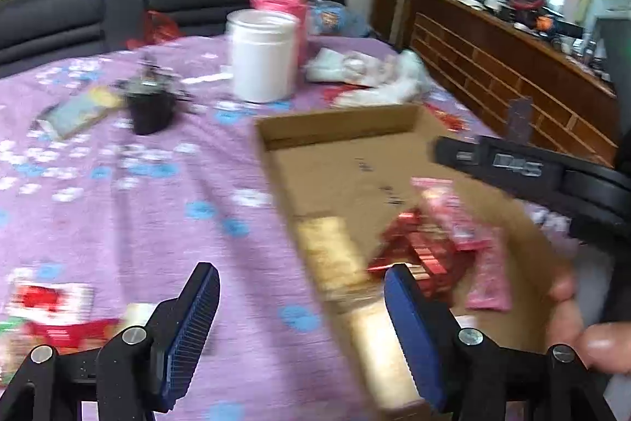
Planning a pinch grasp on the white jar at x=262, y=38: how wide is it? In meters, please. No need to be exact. about 0.08m
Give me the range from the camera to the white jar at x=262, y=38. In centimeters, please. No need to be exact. about 37cm
